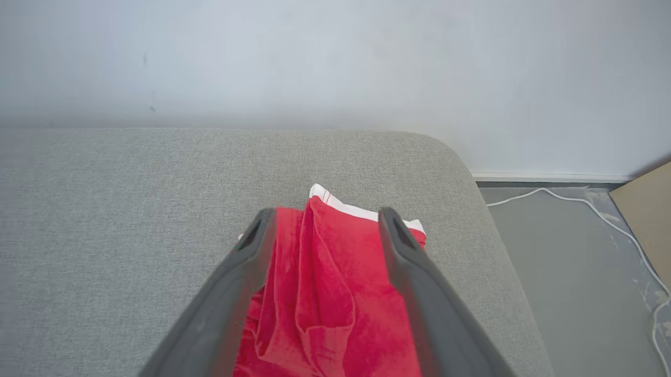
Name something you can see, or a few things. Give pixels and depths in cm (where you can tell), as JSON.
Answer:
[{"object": "white cable", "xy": [603, 214]}, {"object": "brown board", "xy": [648, 209]}, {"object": "grey floor", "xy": [576, 272], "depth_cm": 63.5}]

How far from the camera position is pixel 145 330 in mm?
191

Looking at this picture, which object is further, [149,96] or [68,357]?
[149,96]

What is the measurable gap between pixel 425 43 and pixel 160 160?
356mm

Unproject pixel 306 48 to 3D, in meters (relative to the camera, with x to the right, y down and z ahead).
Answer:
(-0.036, -0.178, 0.331)

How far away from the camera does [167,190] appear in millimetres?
262

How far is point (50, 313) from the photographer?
0.185m

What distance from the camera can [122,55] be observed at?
31.8 cm

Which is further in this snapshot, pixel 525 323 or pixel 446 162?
pixel 446 162

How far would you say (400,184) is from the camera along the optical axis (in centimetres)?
31.9

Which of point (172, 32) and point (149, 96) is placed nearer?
point (172, 32)

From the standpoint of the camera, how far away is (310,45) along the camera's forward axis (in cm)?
32.7

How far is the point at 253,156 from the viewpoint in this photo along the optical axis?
307 millimetres

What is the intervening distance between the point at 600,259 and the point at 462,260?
0.712 metres

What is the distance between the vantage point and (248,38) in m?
0.315

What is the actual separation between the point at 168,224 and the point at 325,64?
0.896 ft

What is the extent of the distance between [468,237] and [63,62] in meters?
0.555

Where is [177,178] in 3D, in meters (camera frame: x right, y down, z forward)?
(-0.167, -0.008, 0.272)
